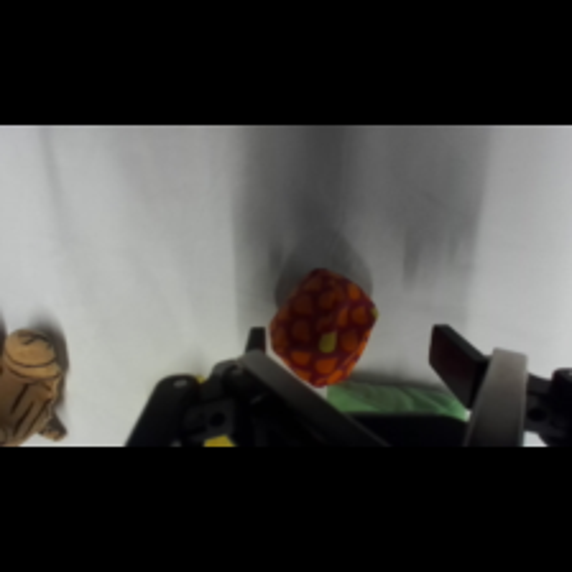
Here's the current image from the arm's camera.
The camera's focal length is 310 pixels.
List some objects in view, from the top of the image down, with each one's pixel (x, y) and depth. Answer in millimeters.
1. orange patterned bean bag: [325, 325], 159 mm
2. brown wooden toy: [31, 374], 214 mm
3. green cloth: [353, 397], 214 mm

